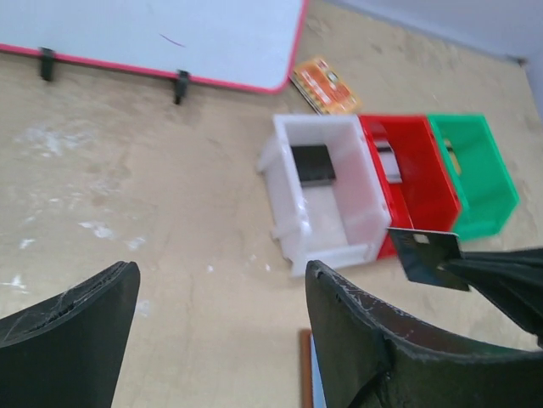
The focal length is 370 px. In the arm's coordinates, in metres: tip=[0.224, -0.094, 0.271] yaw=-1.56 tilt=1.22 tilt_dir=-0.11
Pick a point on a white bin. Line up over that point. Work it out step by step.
White bin: at (333, 218)
Where the gripper would land: (152, 318)
Offset right in the picture ≈ 0.227 m
Offset up in the picture ≈ 0.135 m
Picture right, in the arm's axes = (cos(yaw), sin(yaw)) = (cos(-1.56), sin(-1.56)) = (0.011, -1.000)
Picture up, in the arm's axes = (-sin(yaw), cos(yaw)) = (1.000, 0.011)
Move = offset right · picture right + offset up · picture up = 0.227 · (0.011, -1.000) + 0.135 · (1.000, 0.011) = (0.137, -0.226) m
Target = tip + move = (0.224, -0.094) + (0.137, -0.226) = (0.361, -0.320) m
Distance to move = √(0.137² + (-0.226)²) = 0.264 m
Lined up already (within 0.02 m)? 0.264 ≥ 0.02, so no
